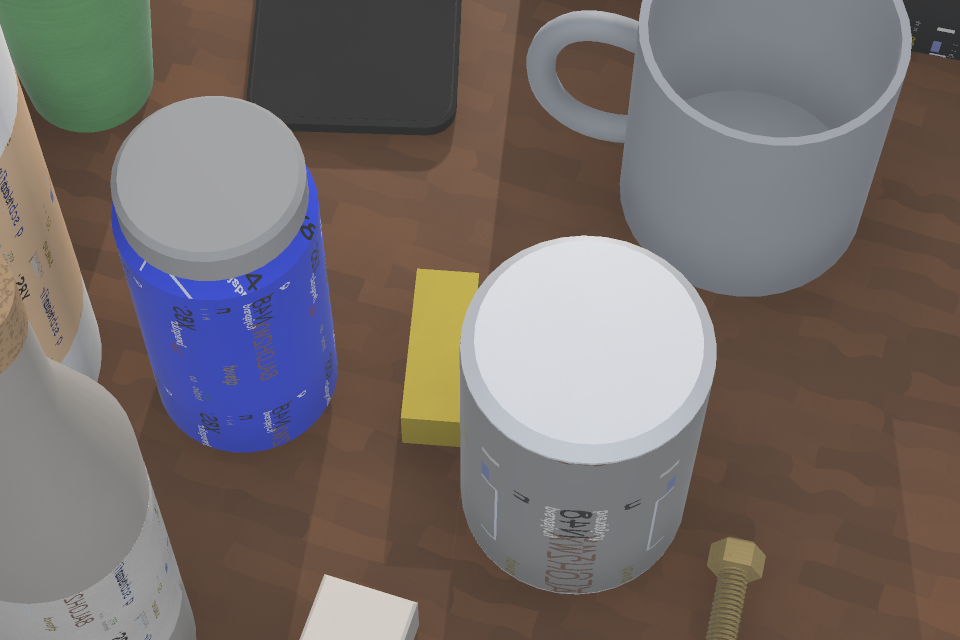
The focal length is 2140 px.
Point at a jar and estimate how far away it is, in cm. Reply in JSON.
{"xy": [226, 271], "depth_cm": 60.9}
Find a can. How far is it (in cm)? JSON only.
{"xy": [581, 411], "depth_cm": 60.2}
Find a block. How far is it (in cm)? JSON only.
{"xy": [435, 357], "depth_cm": 71.2}
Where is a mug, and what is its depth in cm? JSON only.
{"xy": [751, 83], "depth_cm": 77.7}
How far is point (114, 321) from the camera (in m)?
0.740
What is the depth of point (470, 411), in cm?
62.1
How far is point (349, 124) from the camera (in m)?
0.771
